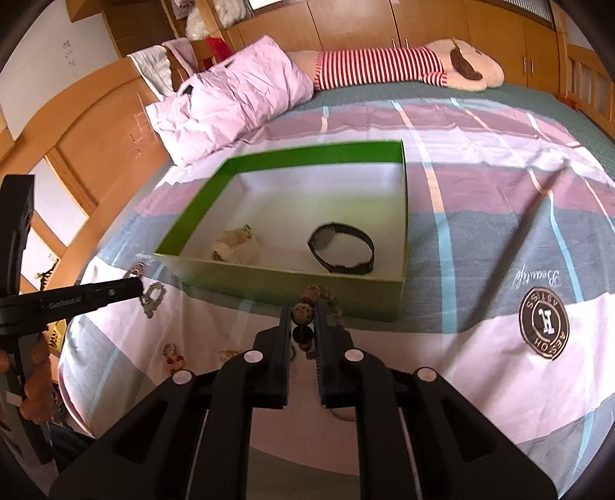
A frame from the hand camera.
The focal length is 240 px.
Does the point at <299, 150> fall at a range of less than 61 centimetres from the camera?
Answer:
Yes.
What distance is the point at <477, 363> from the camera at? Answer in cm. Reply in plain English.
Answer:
The camera's distance to the point at <477, 363> comes out to 14.3 centimetres.
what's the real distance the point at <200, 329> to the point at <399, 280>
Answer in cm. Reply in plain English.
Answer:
The point at <200, 329> and the point at <399, 280> are 22.2 centimetres apart.
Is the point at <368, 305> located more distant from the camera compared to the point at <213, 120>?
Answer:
No.
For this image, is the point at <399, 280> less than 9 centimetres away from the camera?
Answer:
No.
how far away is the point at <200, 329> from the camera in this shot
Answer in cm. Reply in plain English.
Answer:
The point at <200, 329> appears at a camera distance of 24.8 centimetres.
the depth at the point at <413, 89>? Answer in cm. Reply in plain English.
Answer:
The image puts the point at <413, 89> at a depth of 62.6 centimetres.
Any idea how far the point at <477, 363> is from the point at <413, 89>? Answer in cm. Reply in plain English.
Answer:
The straight-line distance between the point at <477, 363> and the point at <413, 89> is 85.6 centimetres.
